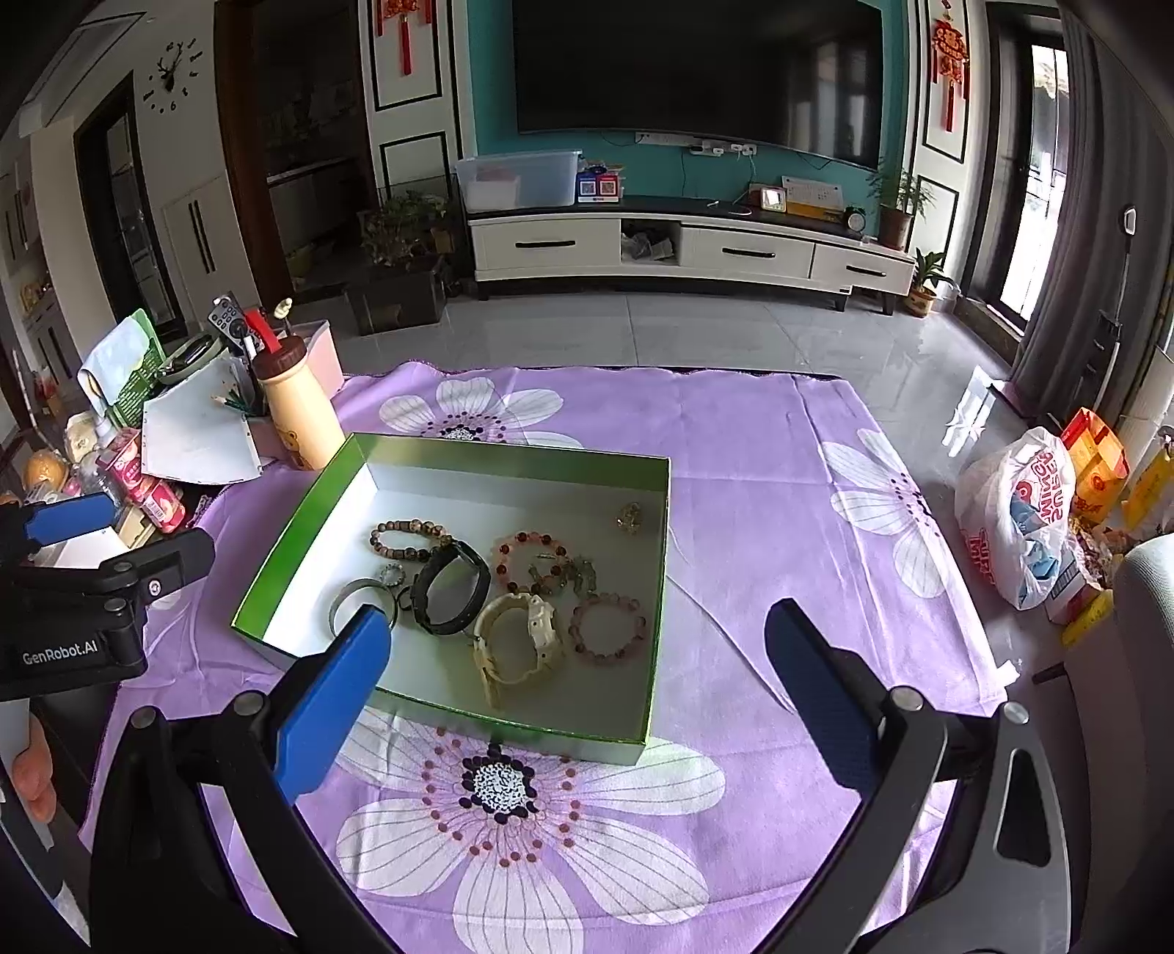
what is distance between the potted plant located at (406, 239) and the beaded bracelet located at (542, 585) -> Around 187.9 cm, point to point.
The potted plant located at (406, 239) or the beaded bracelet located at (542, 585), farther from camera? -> The potted plant is more distant.
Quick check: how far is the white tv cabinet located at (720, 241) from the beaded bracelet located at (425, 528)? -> About 172.8 cm, straight-line.
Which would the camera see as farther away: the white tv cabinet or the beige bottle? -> the white tv cabinet
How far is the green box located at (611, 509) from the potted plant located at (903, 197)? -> About 240.0 cm, straight-line.
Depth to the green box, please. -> Somewhere near 37.2 cm.
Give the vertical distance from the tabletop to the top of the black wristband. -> Its top is 2.1 cm up.
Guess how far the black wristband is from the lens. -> Estimated at 33.9 cm.
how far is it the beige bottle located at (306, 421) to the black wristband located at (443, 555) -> About 22.4 cm.
